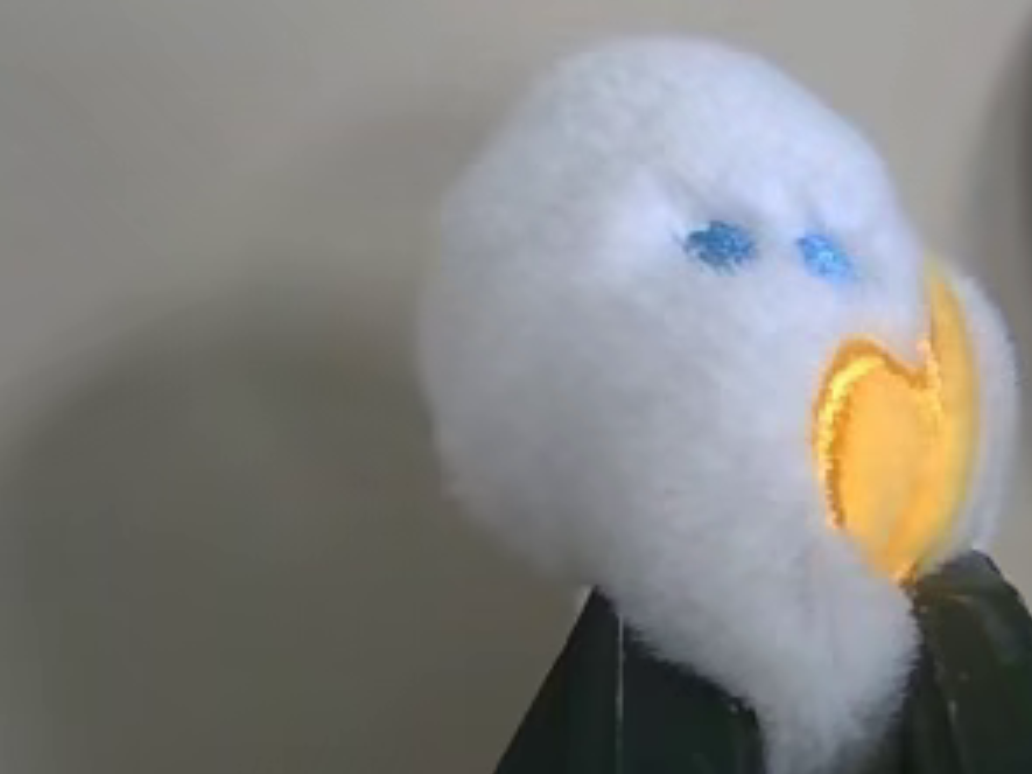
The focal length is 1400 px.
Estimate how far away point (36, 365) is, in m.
0.111
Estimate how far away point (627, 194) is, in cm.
8.3
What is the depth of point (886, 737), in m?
0.072
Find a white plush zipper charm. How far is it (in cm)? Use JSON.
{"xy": [687, 397], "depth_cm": 7.5}
